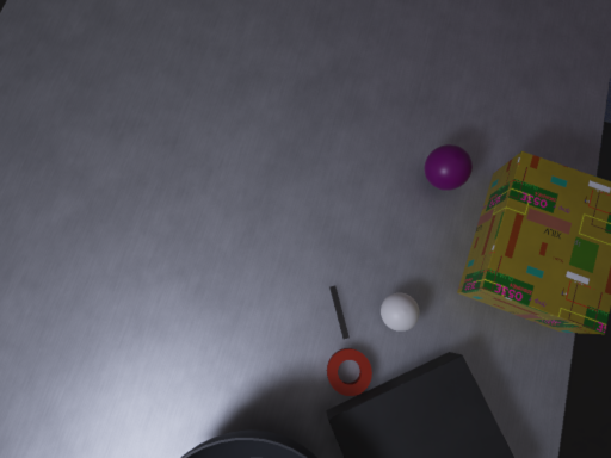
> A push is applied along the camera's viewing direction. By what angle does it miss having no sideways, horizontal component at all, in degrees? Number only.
13
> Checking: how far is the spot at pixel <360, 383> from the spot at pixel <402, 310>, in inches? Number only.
4.5
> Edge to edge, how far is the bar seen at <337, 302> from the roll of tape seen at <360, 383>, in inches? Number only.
0.5
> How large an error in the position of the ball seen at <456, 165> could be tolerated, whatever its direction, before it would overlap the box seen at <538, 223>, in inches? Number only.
1.6
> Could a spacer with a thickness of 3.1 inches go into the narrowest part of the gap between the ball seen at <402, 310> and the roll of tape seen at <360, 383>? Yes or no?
No.
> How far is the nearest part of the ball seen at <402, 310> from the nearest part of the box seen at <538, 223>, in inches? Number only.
2.7
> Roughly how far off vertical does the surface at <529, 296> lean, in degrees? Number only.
90
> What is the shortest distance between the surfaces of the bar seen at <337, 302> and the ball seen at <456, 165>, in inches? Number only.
8.1
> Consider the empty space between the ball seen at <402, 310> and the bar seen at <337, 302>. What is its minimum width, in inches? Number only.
2.0
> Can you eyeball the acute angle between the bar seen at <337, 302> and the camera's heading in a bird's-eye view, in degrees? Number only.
14
